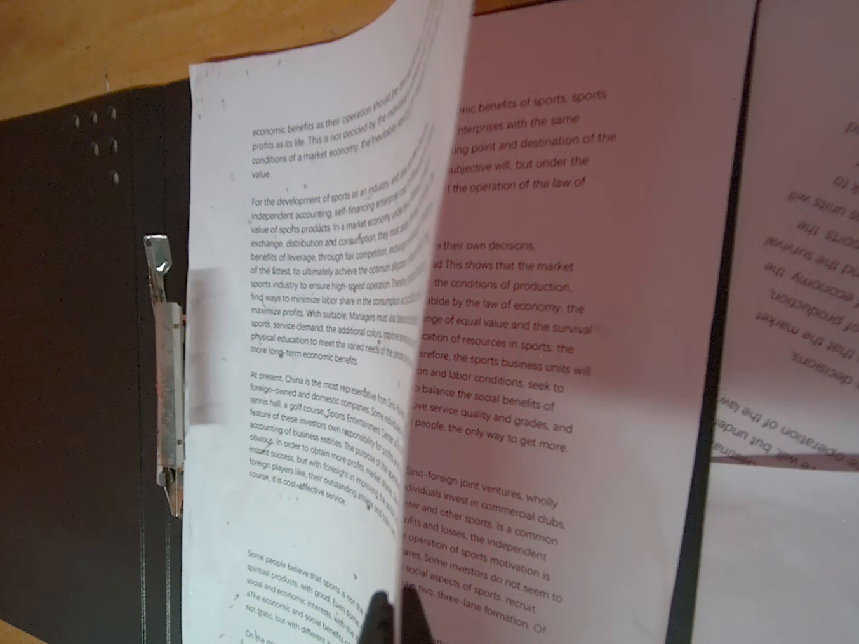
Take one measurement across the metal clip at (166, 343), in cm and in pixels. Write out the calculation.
True size: about 13.3 cm
Edge pixels: (161, 234), (176, 516)
Size in pixels = sqrt((176 - 161)^2 + (516 - 234)^2) = 282 px
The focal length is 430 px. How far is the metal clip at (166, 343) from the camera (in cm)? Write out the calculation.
Depth = focal length * true size / size in pixels = 430 * 13.3 / 282 = 20.3 cm
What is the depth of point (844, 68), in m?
0.116
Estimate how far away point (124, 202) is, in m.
0.222
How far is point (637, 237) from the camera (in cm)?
13.7
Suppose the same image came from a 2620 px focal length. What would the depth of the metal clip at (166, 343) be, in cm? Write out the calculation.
Depth = focal length * true size / size in pixels = 2620 * 13.3 / 282 = 123.6 cm
